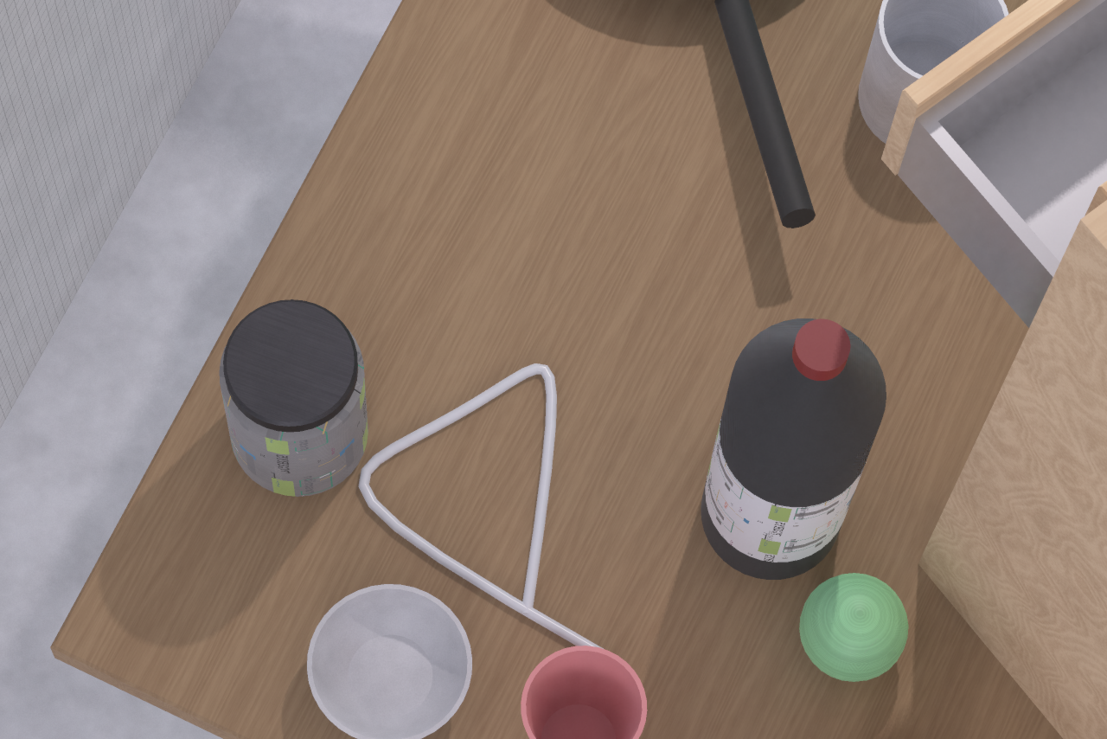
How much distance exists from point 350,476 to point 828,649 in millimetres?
319

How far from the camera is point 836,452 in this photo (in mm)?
1912

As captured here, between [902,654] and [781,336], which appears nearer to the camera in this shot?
[781,336]

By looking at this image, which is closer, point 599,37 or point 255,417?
point 255,417

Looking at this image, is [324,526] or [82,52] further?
[82,52]

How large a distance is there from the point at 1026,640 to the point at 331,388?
1.441 feet

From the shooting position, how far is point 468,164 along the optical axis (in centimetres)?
222.1

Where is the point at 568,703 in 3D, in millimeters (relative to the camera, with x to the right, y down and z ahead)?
(9, 203, 2097)

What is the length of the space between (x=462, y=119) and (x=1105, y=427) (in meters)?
0.63

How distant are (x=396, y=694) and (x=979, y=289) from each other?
45.6 centimetres

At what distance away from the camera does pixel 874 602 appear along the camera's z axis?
6.780 feet

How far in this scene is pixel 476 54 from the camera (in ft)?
7.37

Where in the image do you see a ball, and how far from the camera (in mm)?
(854, 627), 2060 mm

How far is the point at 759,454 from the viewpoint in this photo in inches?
75.85

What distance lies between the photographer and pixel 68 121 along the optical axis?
108.08 inches

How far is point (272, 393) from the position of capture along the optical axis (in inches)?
79.60

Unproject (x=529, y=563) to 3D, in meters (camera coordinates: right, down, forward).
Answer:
(-0.015, 0.120, 2.128)

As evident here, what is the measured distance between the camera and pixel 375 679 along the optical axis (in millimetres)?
2103
